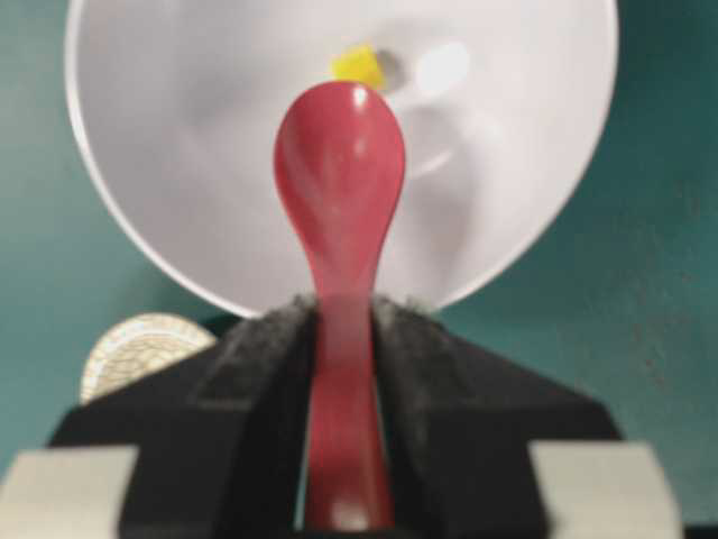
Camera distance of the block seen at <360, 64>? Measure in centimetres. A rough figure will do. 23
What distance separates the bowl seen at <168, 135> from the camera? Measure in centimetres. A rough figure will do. 22
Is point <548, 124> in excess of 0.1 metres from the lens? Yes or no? Yes.
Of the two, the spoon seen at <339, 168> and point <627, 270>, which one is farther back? point <627, 270>
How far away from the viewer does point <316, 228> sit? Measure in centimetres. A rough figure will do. 17
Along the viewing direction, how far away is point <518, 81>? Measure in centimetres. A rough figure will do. 23
